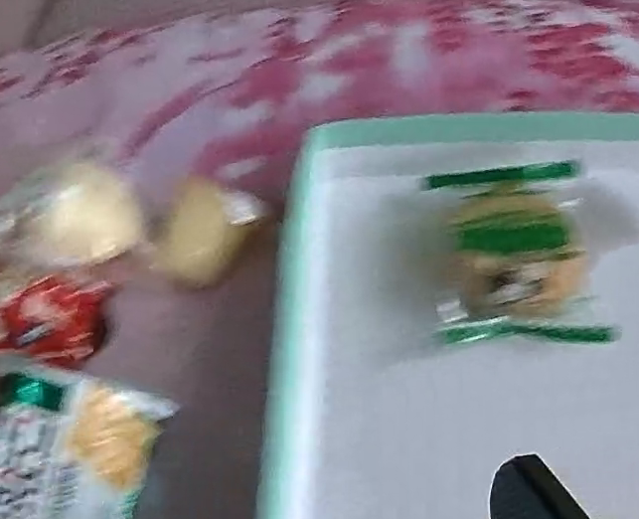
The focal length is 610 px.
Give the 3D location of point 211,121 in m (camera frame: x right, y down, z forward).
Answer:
(-0.055, -0.072, 0.310)

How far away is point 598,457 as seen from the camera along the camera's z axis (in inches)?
7.40

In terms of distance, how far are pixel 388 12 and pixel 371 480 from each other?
27.3 cm

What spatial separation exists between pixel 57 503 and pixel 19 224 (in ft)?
0.34

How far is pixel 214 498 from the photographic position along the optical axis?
0.20 meters

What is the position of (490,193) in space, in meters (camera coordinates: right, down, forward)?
(0.066, -0.025, 0.229)

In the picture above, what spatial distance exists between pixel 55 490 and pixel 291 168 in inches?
6.94

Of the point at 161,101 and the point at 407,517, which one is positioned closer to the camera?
the point at 407,517

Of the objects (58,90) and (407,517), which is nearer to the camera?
(407,517)

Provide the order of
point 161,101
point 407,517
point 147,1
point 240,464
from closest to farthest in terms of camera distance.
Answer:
point 407,517
point 240,464
point 161,101
point 147,1

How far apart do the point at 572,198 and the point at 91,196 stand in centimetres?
20.1

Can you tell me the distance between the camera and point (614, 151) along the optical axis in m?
0.25

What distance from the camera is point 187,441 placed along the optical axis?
0.701 ft

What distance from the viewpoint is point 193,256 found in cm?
24.1

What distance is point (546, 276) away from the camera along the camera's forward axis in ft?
0.68

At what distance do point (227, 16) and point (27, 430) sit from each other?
299mm

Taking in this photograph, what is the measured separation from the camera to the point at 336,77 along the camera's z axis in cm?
31.8

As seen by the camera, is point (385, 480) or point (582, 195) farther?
point (582, 195)

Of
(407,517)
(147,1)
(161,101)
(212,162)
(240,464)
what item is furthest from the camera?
(147,1)

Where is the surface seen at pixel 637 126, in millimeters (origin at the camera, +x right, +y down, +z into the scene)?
(142, -58, 240)

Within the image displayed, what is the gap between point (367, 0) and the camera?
1.207 feet

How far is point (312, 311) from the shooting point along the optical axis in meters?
0.23

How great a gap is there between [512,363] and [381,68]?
0.583 feet
